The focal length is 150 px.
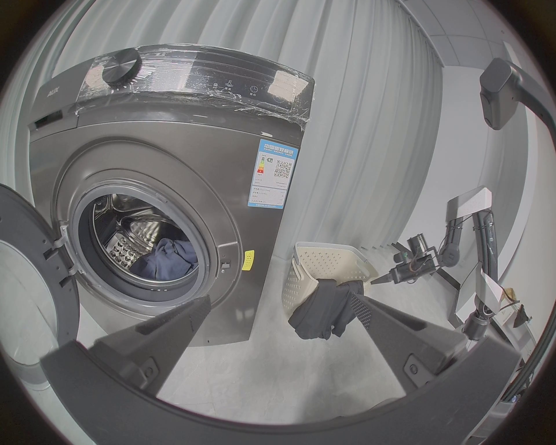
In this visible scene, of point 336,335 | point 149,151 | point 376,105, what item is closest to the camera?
point 149,151

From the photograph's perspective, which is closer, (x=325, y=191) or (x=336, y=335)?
(x=336, y=335)

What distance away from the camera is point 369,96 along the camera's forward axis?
737 millimetres

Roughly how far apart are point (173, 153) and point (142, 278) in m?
0.389

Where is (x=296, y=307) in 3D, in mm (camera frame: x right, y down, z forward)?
(81, 358, 569)

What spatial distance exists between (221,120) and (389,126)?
4.419ft

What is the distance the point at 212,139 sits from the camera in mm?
186

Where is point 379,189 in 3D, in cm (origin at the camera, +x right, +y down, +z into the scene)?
(90.9, -28.4, 115.7)

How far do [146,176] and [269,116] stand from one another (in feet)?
0.682

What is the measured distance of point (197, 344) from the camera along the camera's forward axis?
1.418 feet

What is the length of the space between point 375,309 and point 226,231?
253mm

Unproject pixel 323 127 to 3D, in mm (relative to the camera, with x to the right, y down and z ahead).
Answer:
(269, -541, 756)

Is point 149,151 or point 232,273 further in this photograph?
point 232,273

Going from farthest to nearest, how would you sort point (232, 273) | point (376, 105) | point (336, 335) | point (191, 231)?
1. point (376, 105)
2. point (336, 335)
3. point (232, 273)
4. point (191, 231)

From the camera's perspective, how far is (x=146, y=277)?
38.8 centimetres

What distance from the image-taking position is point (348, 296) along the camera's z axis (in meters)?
0.516

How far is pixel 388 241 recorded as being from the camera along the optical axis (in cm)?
174.1

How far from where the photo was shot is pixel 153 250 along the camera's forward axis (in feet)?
1.483

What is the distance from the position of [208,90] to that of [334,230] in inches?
47.11

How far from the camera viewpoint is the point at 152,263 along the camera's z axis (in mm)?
427

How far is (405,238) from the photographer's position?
1.722 m

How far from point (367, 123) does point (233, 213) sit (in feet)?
3.699

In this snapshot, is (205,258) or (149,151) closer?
(149,151)
